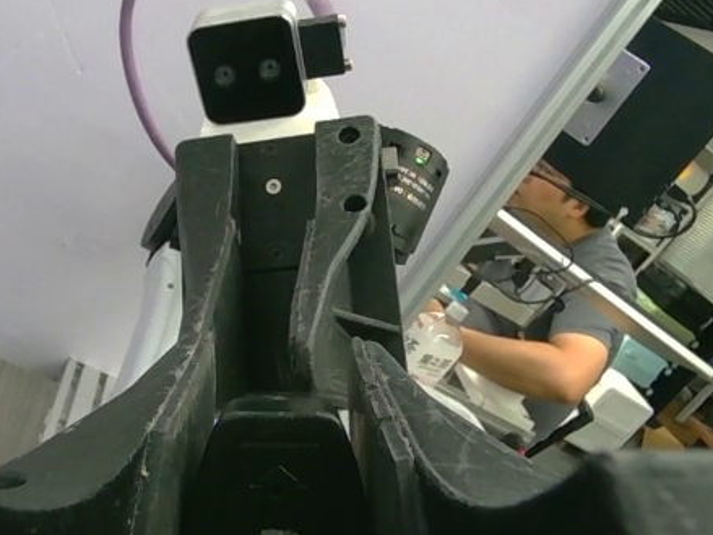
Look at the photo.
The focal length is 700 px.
Query: Please compare the point at (340,513) and the point at (515,234) and say which is nearer to the camera.
Result: the point at (340,513)
Query: Can you estimate how far the point at (127,225) is from the point at (440,247)?
Result: about 0.340 meters
Query: Tell me how far into the scene the point at (345,189) sits, measured from the camera.
Result: about 0.235 meters
Query: Find the distance between the point at (38,46) and the camera.
Result: about 0.638 meters
Query: Could you work out the distance between the point at (366,246) and the point at (345,189)?
Result: about 0.022 meters
Query: What's the distance to the point at (440,247) from the camera position?
Result: about 0.784 meters
Query: How far back from the lens is the point at (366,246)?
Result: about 0.244 meters
Query: Q: distance between the point at (515,234) and the point at (340,513)?
Result: about 0.835 meters
